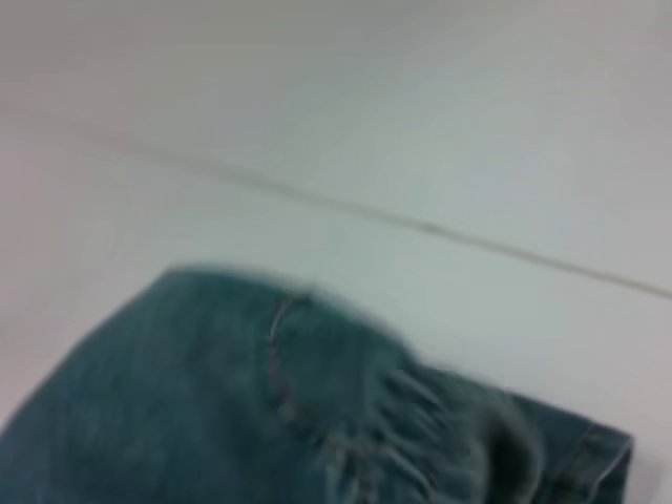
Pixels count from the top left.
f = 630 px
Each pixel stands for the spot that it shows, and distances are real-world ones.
Can you measure the spot at pixel 72,228 to the spot at pixel 390,268? Round it. 24 cm
How far is the spot at pixel 405,224 located from the spot at pixel 370,319? Round it. 9 cm
I'm checking: the spot at pixel 572,297 further than 20 cm from the camera? Yep
Estimate the distance from the camera to the spot at pixel 641,39. Round it. 60 cm
Now find how far the spot at pixel 522,76 is from the spot at pixel 572,297. Round it. 27 cm
What distance is the spot at pixel 72,228 from the camera at? Round it. 47 cm
